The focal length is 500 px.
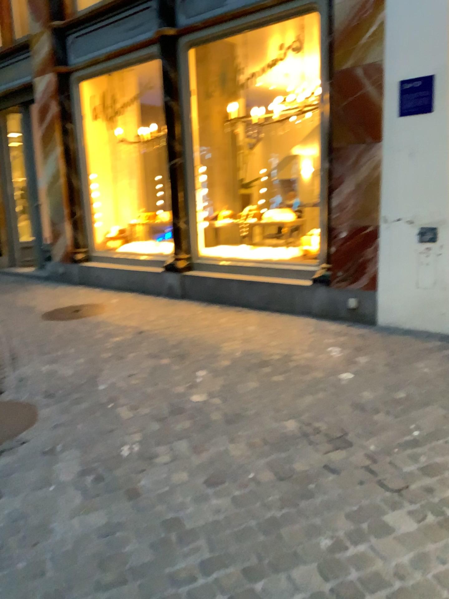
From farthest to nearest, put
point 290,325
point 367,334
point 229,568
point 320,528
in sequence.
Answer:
point 290,325 > point 367,334 > point 320,528 > point 229,568

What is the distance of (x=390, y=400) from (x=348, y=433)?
19.5 inches

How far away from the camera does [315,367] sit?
11.6 feet

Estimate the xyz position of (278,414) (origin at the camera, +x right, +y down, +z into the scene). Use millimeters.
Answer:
(310, 687, 2832)

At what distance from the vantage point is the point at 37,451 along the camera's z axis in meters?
2.61

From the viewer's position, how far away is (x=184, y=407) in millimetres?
3004

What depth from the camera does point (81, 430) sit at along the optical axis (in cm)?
281

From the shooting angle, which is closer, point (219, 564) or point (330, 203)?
point (219, 564)

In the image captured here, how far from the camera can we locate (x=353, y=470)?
2246mm

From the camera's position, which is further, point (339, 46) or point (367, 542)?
point (339, 46)

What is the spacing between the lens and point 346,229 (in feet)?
15.2

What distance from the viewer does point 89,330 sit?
189 inches

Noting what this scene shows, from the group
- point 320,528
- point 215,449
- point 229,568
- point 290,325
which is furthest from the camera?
point 290,325

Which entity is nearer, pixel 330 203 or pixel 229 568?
pixel 229 568

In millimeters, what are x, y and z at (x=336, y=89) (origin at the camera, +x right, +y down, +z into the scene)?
(1002, -1804, 4422)

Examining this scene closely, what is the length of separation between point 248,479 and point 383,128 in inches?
126

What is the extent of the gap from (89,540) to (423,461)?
4.86 feet

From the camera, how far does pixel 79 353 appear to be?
4.16m

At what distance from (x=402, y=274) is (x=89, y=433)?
9.53 ft

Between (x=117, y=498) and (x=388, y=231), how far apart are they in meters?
3.21

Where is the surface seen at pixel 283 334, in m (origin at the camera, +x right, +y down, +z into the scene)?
(0.51, 0.36, 4.32)

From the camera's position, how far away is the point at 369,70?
13.8 ft

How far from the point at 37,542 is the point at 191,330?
2800 millimetres
